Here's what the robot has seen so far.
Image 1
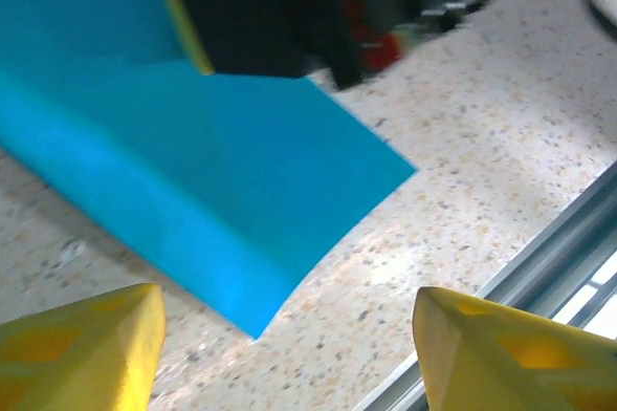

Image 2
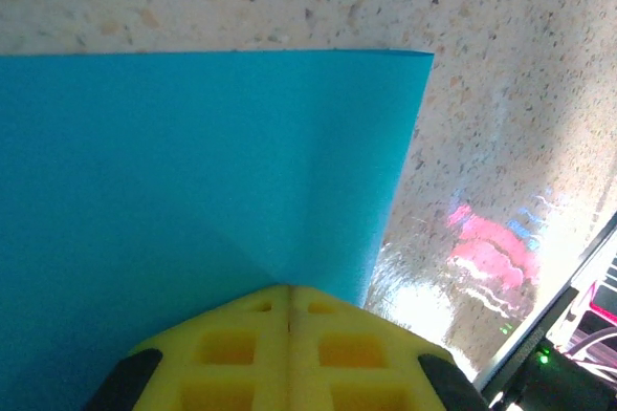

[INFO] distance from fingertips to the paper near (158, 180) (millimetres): 50
